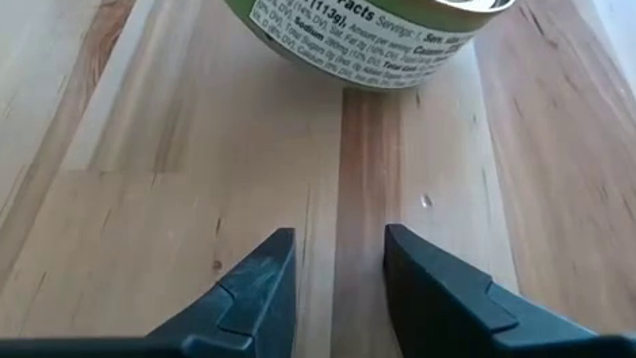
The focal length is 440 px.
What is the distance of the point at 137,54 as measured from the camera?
0.528 ft

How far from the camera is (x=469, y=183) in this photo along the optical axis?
0.402 feet

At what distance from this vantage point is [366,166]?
12.8cm

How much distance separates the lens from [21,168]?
0.451 feet

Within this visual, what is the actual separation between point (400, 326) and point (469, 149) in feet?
0.193

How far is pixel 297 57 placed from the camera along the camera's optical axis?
111 mm

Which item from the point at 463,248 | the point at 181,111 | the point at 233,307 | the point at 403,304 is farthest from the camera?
the point at 181,111

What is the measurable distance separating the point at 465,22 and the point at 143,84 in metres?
0.108

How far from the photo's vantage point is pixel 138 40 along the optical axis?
0.542 ft

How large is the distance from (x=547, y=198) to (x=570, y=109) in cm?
3.3

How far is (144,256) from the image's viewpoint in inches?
4.64

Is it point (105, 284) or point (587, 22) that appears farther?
point (587, 22)

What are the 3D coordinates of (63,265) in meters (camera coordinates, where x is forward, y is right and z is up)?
(0.119, -0.070, -0.024)

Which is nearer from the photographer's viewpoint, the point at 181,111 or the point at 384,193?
the point at 384,193

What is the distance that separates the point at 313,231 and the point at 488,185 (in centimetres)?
5.0

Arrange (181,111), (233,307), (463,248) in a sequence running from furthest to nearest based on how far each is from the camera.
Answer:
1. (181,111)
2. (463,248)
3. (233,307)

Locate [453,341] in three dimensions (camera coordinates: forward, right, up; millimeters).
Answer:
(69, 21, -25)

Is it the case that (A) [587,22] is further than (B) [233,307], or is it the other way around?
(A) [587,22]

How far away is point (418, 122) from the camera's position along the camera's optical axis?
5.31 inches

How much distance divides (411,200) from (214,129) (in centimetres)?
6.5

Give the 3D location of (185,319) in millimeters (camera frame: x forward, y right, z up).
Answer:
(62, -19, -20)

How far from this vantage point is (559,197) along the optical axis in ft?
0.390

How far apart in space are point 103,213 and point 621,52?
0.170 m
